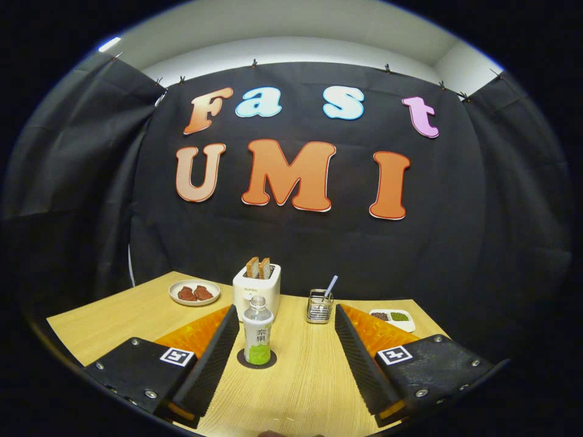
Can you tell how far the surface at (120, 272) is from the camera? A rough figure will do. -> ~75 cm
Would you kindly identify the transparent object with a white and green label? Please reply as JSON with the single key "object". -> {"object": "bottle"}
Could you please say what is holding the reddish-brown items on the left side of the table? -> A shallow round plate
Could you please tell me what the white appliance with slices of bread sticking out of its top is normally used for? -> It is normally used for toasting slices of bread.
